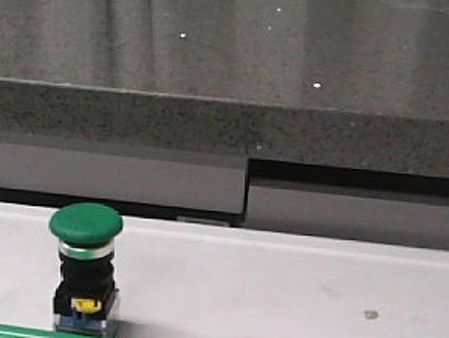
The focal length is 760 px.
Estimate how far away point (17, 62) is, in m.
0.567
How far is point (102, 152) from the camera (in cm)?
55.3
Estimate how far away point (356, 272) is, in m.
0.506
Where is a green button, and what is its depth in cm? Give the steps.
Position in the image: (87, 224)
Endpoints: (50, 224), (121, 224)
Size in pixels = 121 − 50 = 71 px
True size ≈ 3.6 cm
Distance = focal length × true size ÷ size in pixels = 760 × 3.6 ÷ 71 = 38.5 cm
